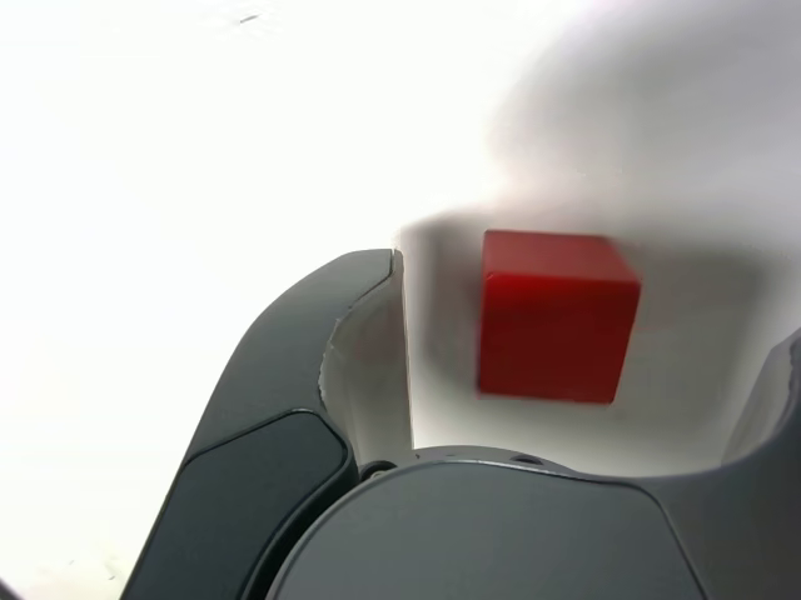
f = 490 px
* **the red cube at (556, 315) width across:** 39 mm
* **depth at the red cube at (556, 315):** 126 mm
